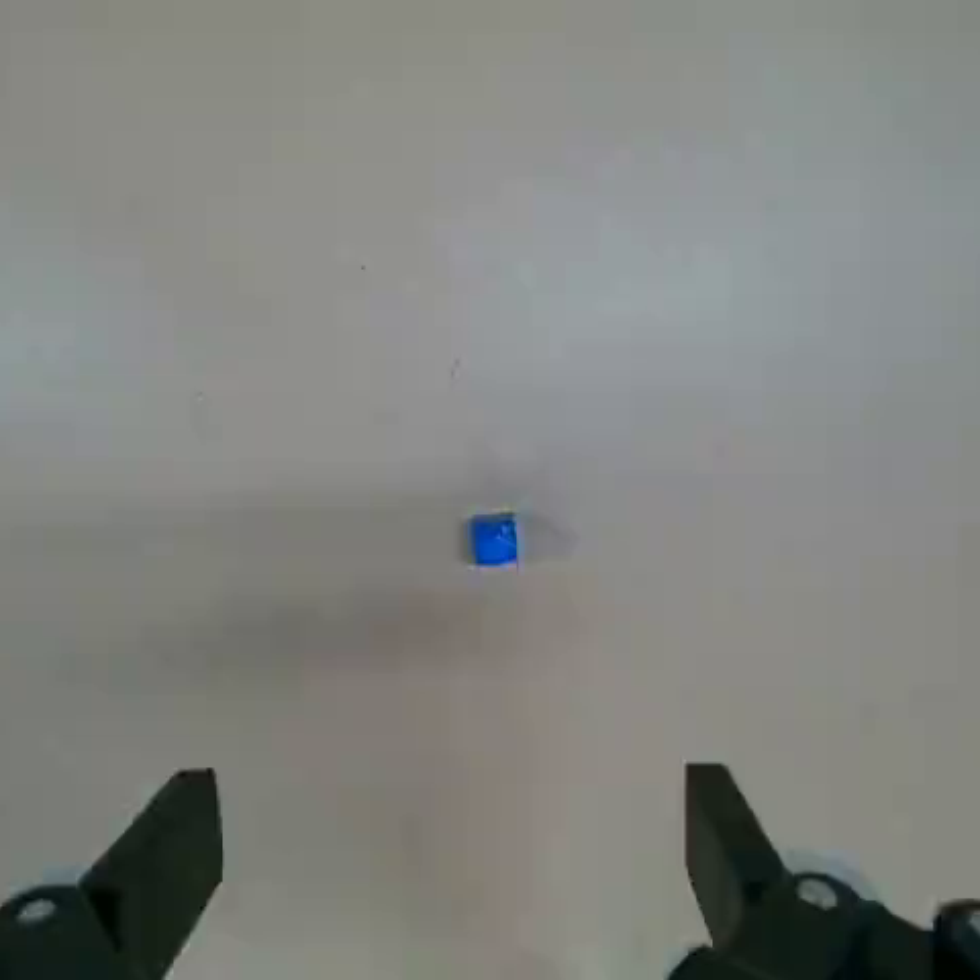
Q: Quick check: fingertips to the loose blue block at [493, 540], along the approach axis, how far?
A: Around 42.3 cm forward.
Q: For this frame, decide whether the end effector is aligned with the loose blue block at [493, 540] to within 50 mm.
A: Yes
